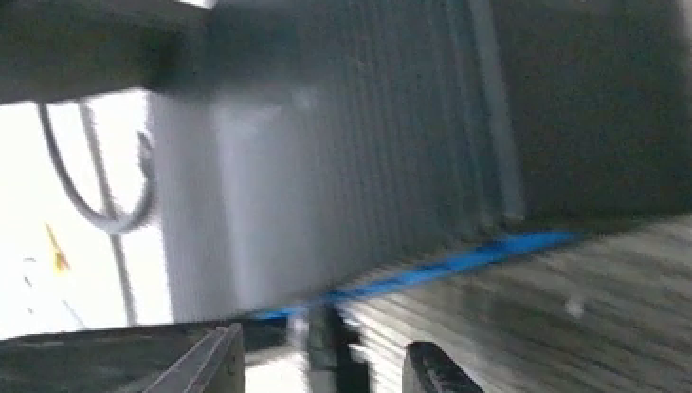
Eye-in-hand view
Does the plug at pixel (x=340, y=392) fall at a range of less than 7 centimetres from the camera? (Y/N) N
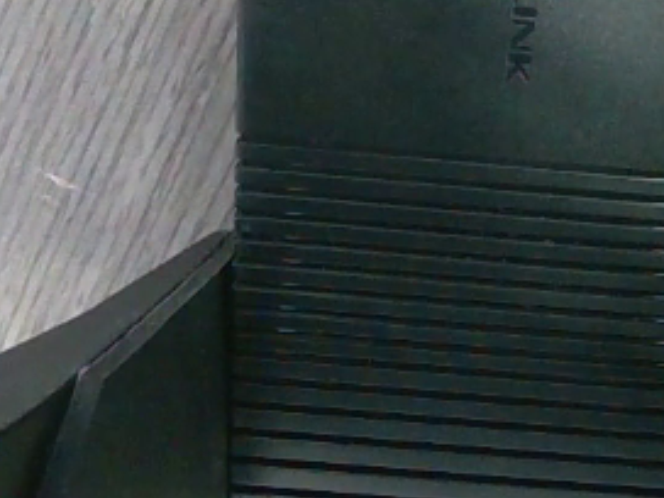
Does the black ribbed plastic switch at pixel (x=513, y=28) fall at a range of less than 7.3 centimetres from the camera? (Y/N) N
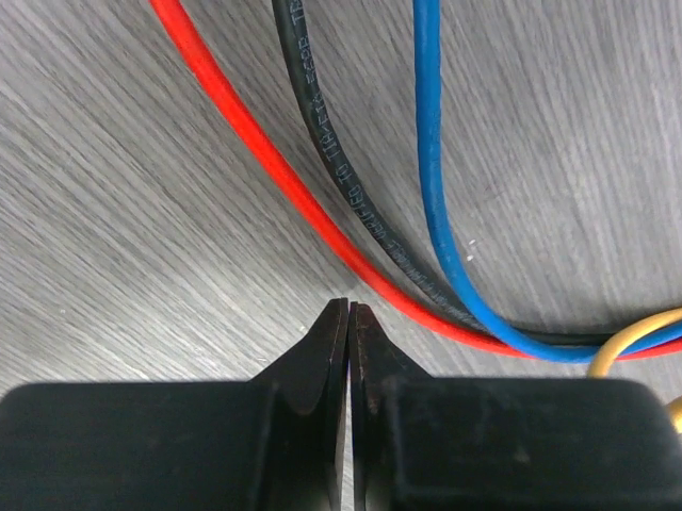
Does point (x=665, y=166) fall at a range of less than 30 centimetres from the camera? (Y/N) Y
